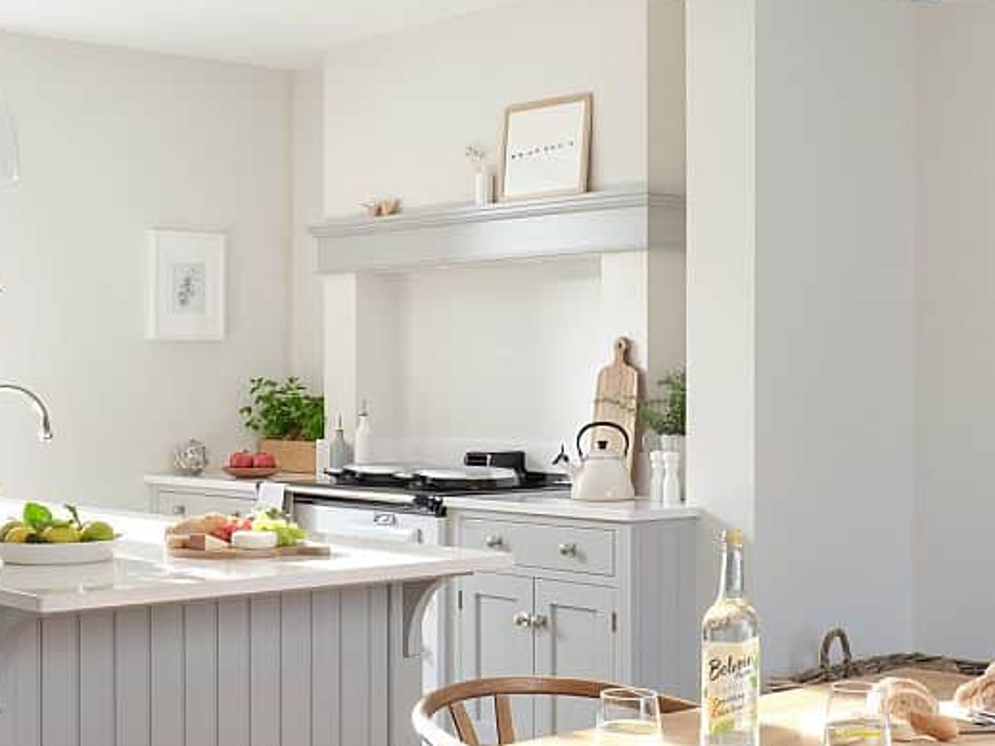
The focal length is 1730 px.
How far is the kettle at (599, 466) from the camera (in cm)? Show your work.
Endpoints: (603, 420), (603, 502)
Actual size: about 24.5 cm
Size in pixels = 502 - 420 = 82 px
Depth = focal length * actual size / size in pixels = 1730 * 24.5 / 82 = 516.9 cm
